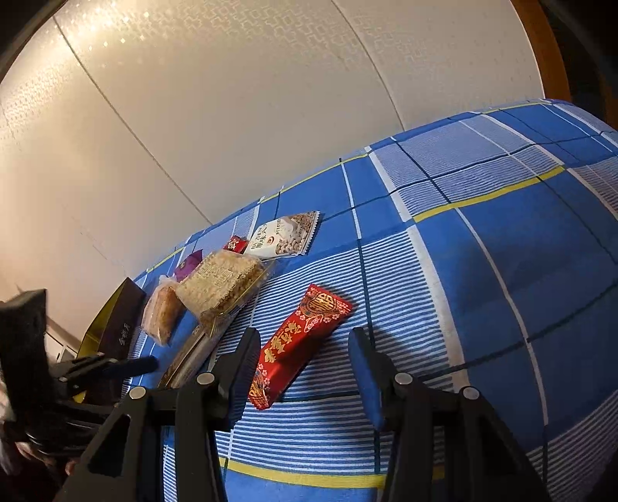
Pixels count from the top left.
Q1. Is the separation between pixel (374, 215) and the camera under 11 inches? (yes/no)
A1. yes

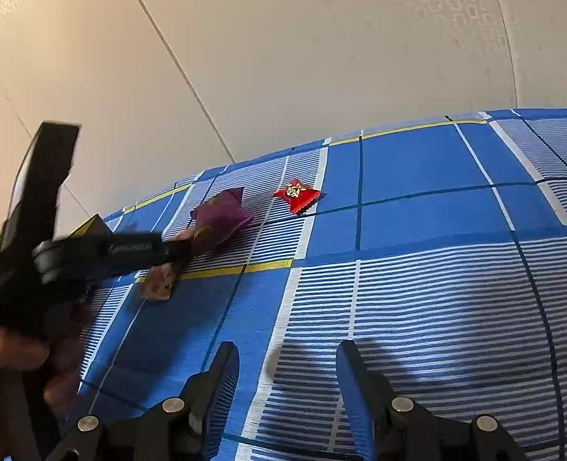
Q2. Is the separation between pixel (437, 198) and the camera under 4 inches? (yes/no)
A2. no

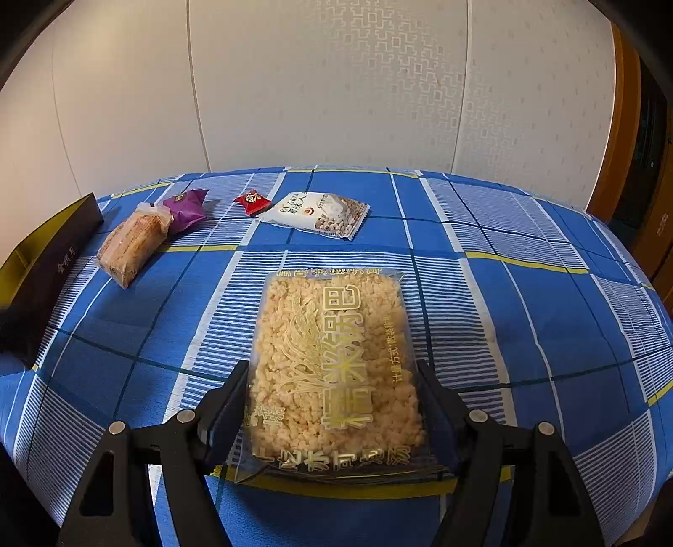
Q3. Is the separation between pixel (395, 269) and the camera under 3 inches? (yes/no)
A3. no

